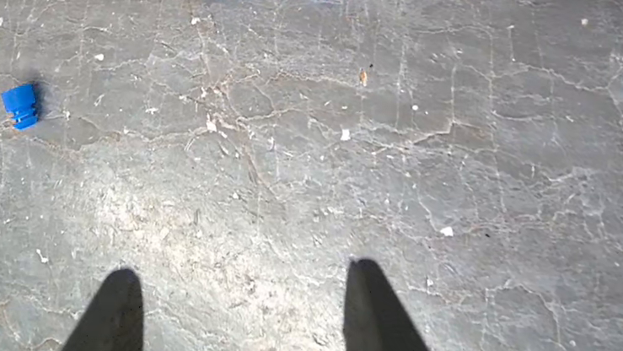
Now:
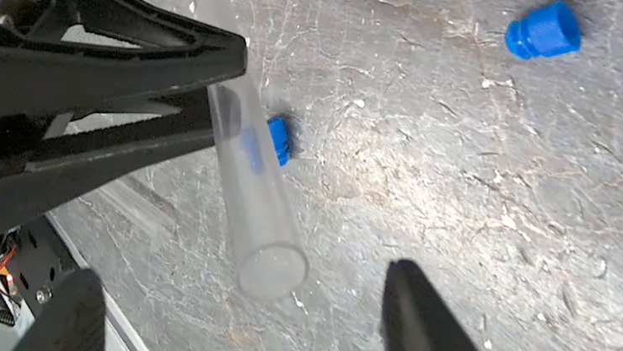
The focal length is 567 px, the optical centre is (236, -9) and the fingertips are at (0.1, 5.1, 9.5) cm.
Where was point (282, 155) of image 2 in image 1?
[29, 118]
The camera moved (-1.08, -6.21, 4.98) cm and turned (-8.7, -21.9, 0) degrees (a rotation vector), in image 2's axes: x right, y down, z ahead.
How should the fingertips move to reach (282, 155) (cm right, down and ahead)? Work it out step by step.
Match in image 1: (29, 118)
Lens distortion: small
Corrected for the turn = (29, 118) rotated by (8.7, 21.9, 0) degrees = (256, 24)
Disparity in y = 24 − 155 = -131 px
Pixels from centre = 24 − (-9) = 33 px
Depth = (focal length × move down − pixels from centre × move ahead) ÷ disparity = (567 × (-6.21) − 33 × 4.98) ÷ (-131) = (-3521.07 − 164.34) ÷ (-131) = -3685.41 ÷ (-131) = 28.1 cm
Right of the camera ≈ 2.3 cm
Down from the camera ≈ 7.6 cm
Offset = (right, down, depth) − fingertips = (2.3, 7.6, 28.1) − (0.1, 5.1, 9.5) = (2.2, 2.5, 18.6) cm
Would the fingertips close on that exact spot? no
